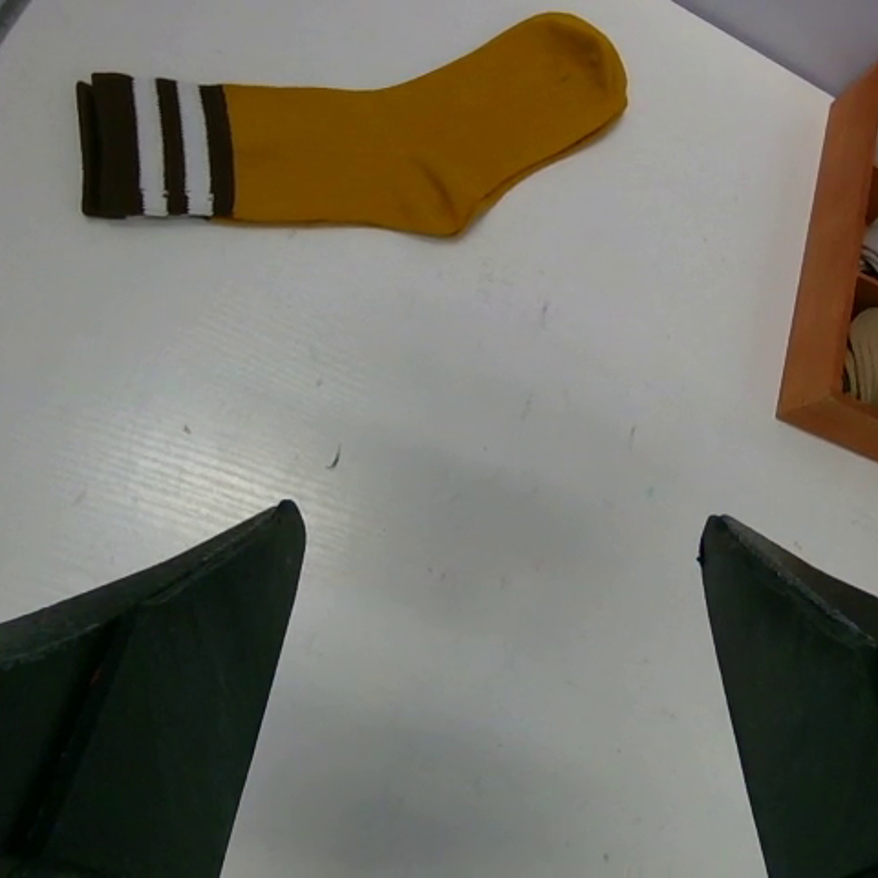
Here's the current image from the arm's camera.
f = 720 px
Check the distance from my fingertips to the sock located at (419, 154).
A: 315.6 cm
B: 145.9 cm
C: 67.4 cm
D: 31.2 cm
D: 31.2 cm
